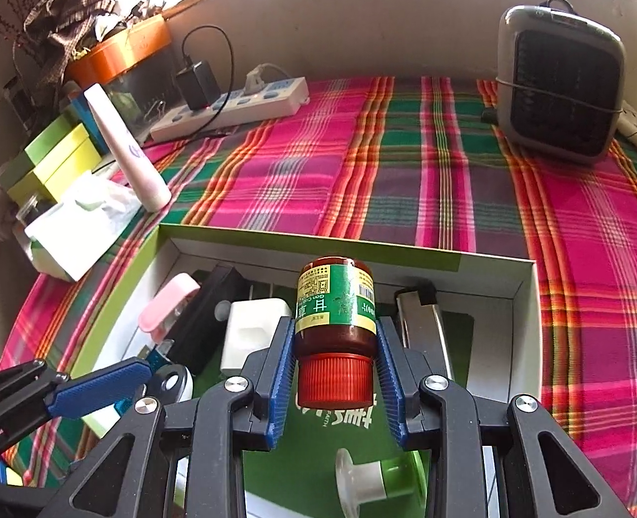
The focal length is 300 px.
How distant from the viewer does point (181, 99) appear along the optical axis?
56.5cm

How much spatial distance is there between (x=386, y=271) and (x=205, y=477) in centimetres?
12.9

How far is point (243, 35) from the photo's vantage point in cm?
42.5

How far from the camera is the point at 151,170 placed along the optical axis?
259mm

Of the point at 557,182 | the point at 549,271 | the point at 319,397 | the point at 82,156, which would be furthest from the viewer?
the point at 82,156

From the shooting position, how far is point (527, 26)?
0.136 meters

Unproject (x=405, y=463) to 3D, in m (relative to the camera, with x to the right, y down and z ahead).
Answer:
(0.031, 0.077, 0.092)

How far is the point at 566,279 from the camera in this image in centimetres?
14.0

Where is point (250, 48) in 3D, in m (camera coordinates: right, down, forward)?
(-0.127, -0.376, 0.441)

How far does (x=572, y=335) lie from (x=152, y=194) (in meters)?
0.357

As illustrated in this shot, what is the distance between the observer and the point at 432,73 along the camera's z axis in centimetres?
36.2

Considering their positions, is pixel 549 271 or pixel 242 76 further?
pixel 242 76

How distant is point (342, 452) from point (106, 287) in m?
0.251

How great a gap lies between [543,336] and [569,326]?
0.019 m

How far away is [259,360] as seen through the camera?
9.4cm

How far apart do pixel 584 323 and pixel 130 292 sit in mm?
292

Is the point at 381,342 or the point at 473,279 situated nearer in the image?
the point at 381,342

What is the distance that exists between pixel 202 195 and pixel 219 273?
5.42 inches

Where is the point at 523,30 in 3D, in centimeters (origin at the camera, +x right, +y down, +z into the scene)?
(15.3, -17.2, 14.0)

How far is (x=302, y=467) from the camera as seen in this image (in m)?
0.120

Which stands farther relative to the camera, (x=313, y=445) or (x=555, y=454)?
(x=313, y=445)

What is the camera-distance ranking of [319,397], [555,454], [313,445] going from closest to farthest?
1. [555,454]
2. [319,397]
3. [313,445]

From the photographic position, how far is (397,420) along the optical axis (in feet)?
0.236
